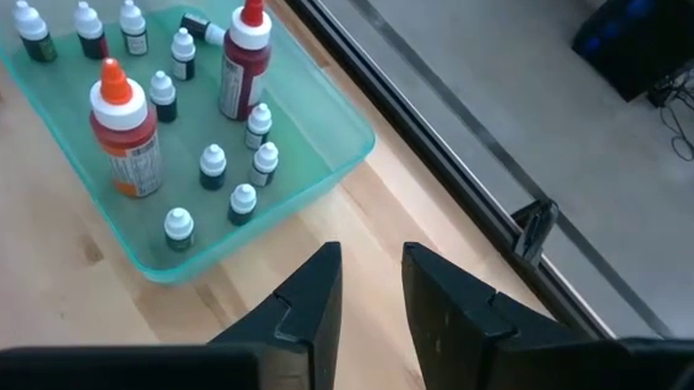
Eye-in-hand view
For this image, determine the depth of the green tray at <320, 161>. Roughly is fine.
=> 35 cm.
Out of pixel <75, 71> and pixel <666, 142>, which is closer in?
=> Pixel <75, 71>, by the look of it.
Depth of pixel <310, 116> from the viewer? Roughly is fine.
=> Somewhere near 35 cm.
For this image, determine the depth of pixel <247, 142>. Roughly is fine.
=> Roughly 33 cm from the viewpoint.
How far does the camera sit from pixel <572, 51>? Roughly is fine.
=> Close to 228 cm.
